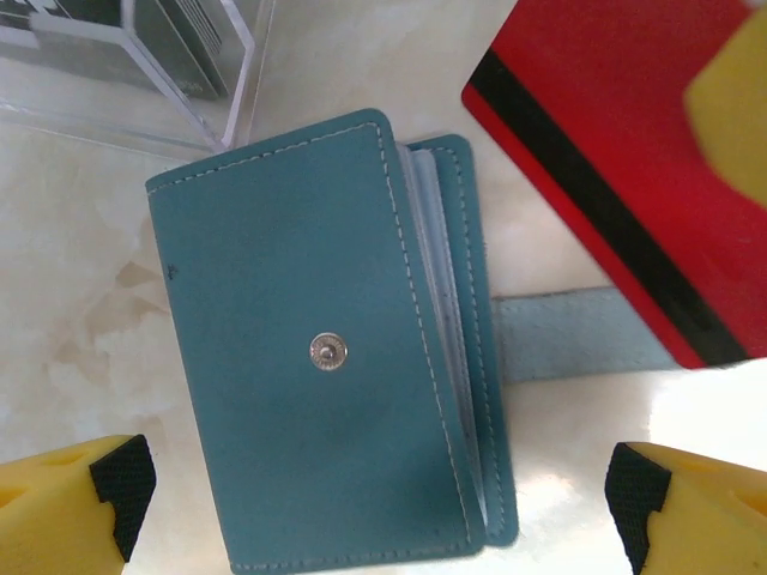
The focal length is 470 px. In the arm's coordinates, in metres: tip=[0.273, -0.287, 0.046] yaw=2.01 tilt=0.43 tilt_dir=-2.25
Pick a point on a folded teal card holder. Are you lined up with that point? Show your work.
Folded teal card holder: at (312, 359)
Spot straight below the gripper: (393, 433)
Gap right in the picture ~ -0.019 m
Gap up in the picture ~ 0.017 m
Picture right, in the arm's axes = (cos(yaw), sin(yaw)) = (cos(2.01), sin(2.01)) = (-0.425, 0.905)
Picture up, in the arm's axes = (-sin(yaw), cos(yaw)) = (-0.905, -0.425)
Move = gap right * picture right + gap up * picture up = -0.019 * (-0.425, 0.905) + 0.017 * (-0.905, -0.425) = (-0.007, -0.024) m
Target = tip + move = (0.273, -0.287) + (-0.007, -0.024) = (0.266, -0.311) m
Length of the move = sqrt((-0.007)**2 + (-0.024)**2) = 0.025 m
Lined up (within 0.02 m)? 0.025 >= 0.02, so no
